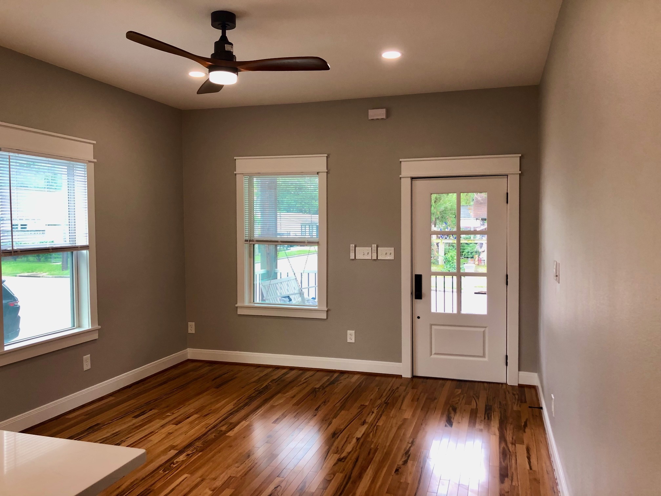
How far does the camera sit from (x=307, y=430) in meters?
3.54

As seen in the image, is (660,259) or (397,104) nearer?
(660,259)

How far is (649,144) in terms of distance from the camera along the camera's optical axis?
1.14 m

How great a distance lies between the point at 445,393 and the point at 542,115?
2.46 metres

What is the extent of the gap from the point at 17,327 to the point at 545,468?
3691mm

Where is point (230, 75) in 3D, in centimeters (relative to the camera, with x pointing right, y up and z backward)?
(-60, 102, -292)

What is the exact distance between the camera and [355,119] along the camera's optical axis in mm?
4828

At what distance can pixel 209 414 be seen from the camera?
3846mm

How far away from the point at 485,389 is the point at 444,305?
32.5 inches

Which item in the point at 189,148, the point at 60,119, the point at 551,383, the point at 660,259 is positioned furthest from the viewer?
the point at 189,148

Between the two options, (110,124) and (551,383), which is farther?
(110,124)

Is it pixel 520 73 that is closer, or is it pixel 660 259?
pixel 660 259

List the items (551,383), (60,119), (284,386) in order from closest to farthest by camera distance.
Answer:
(551,383) < (60,119) < (284,386)

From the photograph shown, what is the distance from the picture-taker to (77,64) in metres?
3.76

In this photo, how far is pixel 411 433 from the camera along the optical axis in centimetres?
346

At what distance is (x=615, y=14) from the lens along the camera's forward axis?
1.46 metres

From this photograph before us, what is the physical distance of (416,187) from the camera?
4.69 metres

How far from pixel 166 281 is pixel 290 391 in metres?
1.78

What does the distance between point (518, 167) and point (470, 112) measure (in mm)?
674

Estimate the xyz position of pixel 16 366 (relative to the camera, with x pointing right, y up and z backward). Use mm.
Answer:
(-2237, -847, -3500)

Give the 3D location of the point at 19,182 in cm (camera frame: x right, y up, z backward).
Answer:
(-223, 47, -352)

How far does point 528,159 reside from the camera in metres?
4.39

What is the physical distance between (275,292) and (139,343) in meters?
1.42
